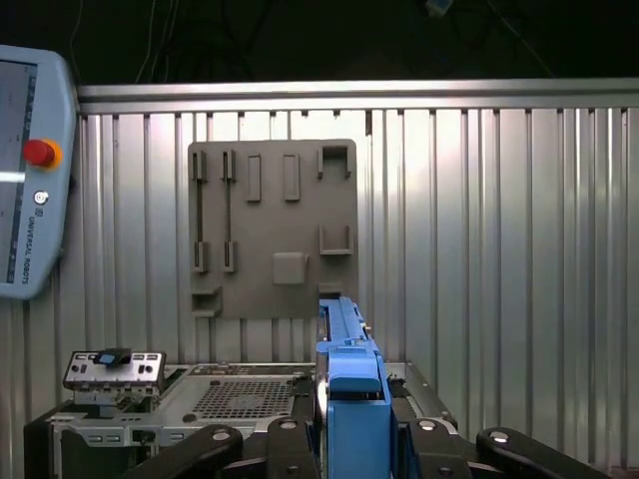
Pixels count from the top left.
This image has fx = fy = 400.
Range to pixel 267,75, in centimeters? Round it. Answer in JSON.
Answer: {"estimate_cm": 132}
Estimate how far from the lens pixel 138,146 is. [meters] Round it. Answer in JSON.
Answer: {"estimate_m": 0.49}
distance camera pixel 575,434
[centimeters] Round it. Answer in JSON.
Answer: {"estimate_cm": 49}
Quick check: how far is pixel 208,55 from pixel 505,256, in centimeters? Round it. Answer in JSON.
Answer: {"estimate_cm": 122}
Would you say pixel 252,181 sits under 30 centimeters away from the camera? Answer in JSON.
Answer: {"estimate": false}
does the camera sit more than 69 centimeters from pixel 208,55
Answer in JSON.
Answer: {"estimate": true}
